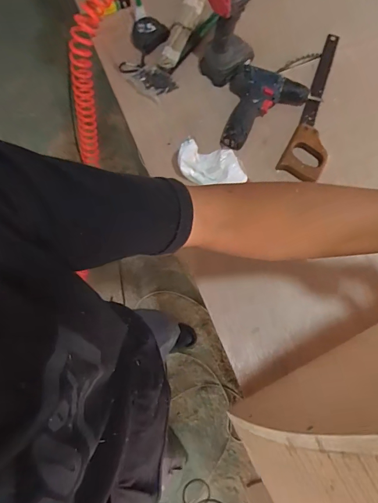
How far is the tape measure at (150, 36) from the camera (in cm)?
86.7
